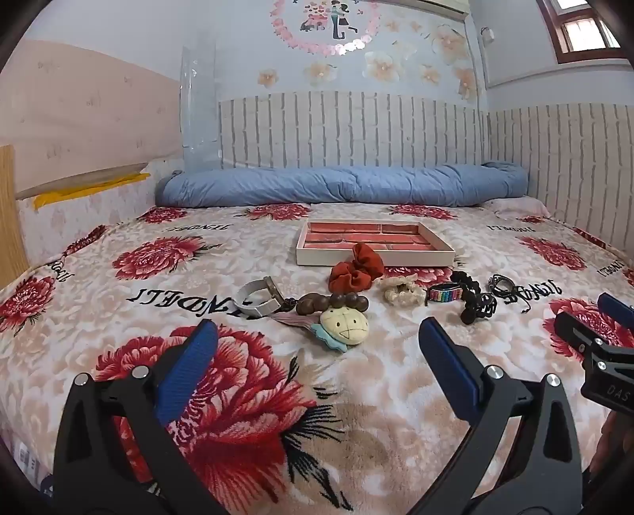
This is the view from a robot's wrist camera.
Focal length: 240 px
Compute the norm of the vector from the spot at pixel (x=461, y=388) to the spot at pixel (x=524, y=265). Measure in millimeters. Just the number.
587
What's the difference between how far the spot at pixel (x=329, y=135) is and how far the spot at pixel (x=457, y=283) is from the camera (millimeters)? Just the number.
980
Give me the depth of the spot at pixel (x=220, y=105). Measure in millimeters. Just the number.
1264
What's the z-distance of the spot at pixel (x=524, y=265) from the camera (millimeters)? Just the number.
436
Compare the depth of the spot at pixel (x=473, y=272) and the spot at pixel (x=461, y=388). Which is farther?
spot at pixel (x=473, y=272)
